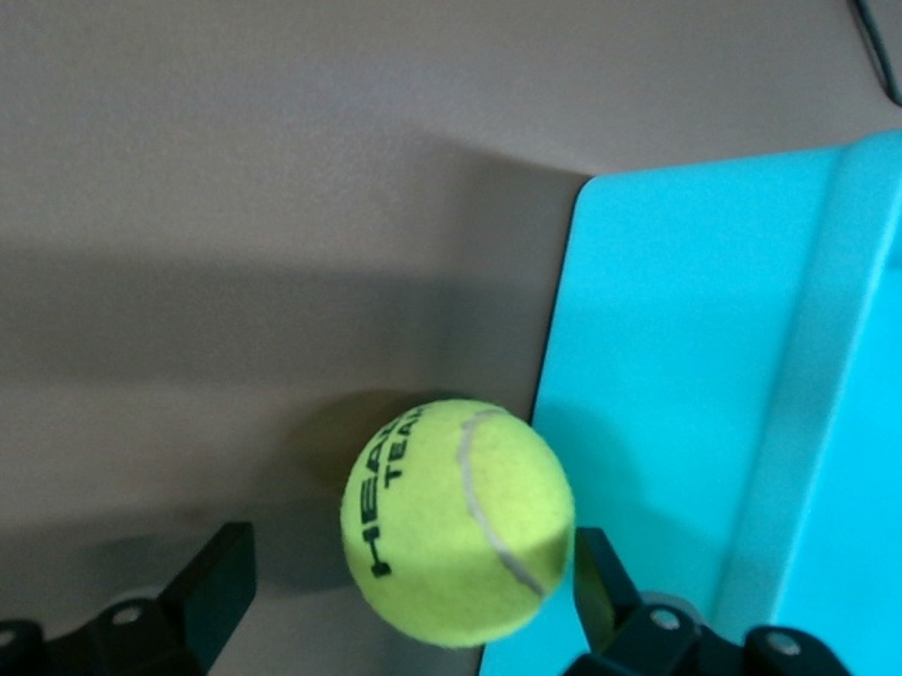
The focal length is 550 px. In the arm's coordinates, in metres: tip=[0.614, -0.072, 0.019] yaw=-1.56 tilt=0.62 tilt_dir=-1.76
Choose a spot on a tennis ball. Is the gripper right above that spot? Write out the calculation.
Tennis ball: pixel (457, 521)
Going straight down, the gripper lands at: (418, 538)
Error right in the image ≈ -0.006 m, ignoring height (the point only appears right of the landing spot because of the viewpoint)
Error up in the image ≈ 0.022 m
Image right, in the arm's axes = (cos(yaw), sin(yaw)) = (cos(-1.56), sin(-1.56)) = (0.011, -1.000)
Image up, in the arm's axes = (-sin(yaw), cos(yaw)) = (1.000, 0.011)
Move = error right * image right + error up * image up = -0.006 * (0.011, -1.000) + 0.022 * (1.000, 0.011) = (0.022, 0.006) m
Target = tip + move = (0.614, -0.072) + (0.022, 0.006) = (0.636, -0.066) m
Length of the move = sqrt(0.022^2 + 0.006^2) = 0.023 m
Lined up (within 0.02 m)? 0.023 >= 0.02, so no
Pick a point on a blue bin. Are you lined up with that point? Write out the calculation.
Blue bin: pixel (705, 352)
Going straight down, the gripper lands at: (418, 538)
Error right in the image ≈ 0.070 m
Error up in the image ≈ 0.056 m
Image right, in the arm's axes = (cos(yaw), sin(yaw)) = (cos(-1.56), sin(-1.56)) = (0.011, -1.000)
Image up, in the arm's axes = (-sin(yaw), cos(yaw)) = (1.000, 0.011)
Move = error right * image right + error up * image up = 0.070 * (0.011, -1.000) + 0.056 * (1.000, 0.011) = (0.057, -0.069) m
Target = tip + move = (0.614, -0.072) + (0.057, -0.069) = (0.671, -0.141) m
Length of the move = sqrt(0.057^2 + (-0.069)^2) = 0.089 m
Lined up (within 0.02 m)? 0.089 >= 0.02, so no
